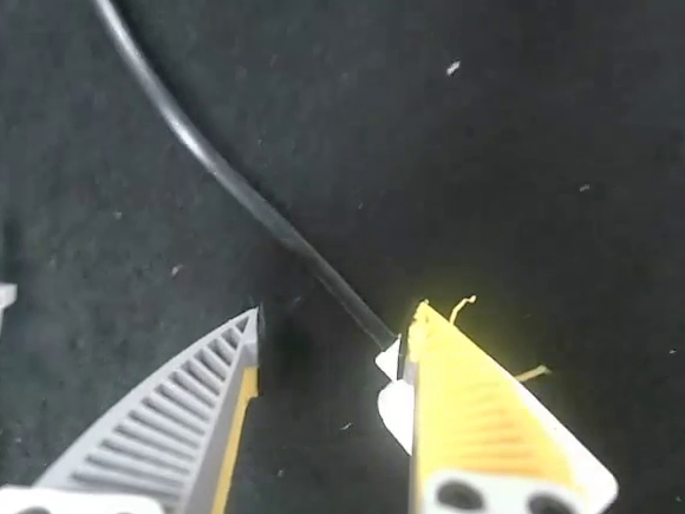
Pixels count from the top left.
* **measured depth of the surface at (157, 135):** 12.3 cm
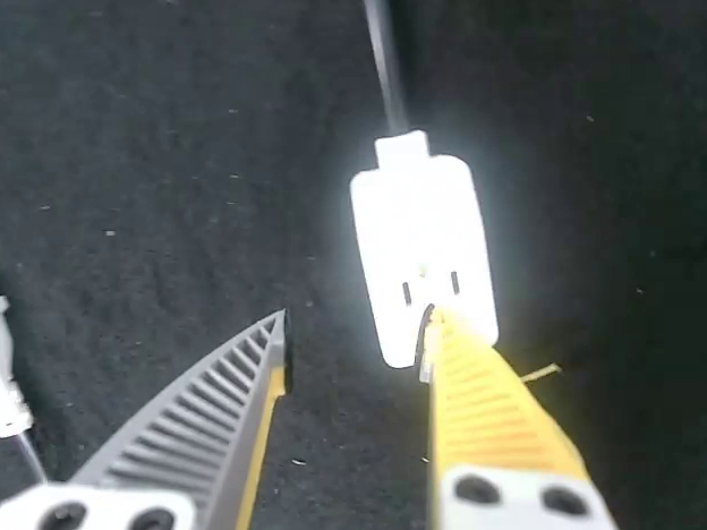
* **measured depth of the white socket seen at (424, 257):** 13.4 cm
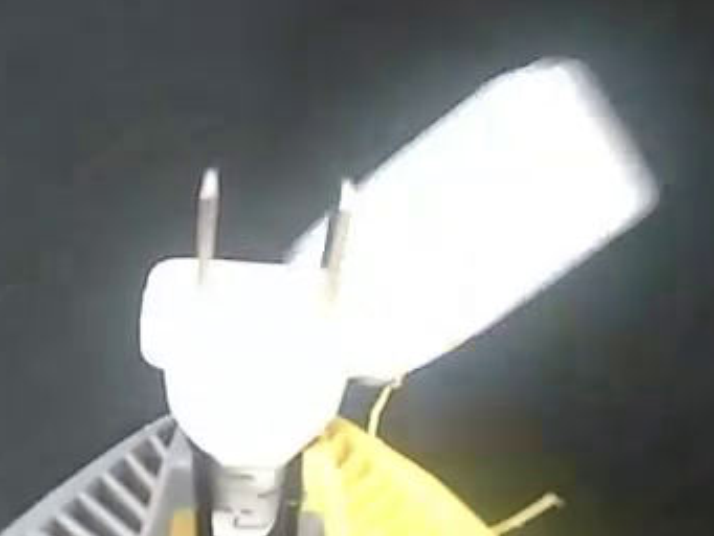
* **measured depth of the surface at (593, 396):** 18.1 cm
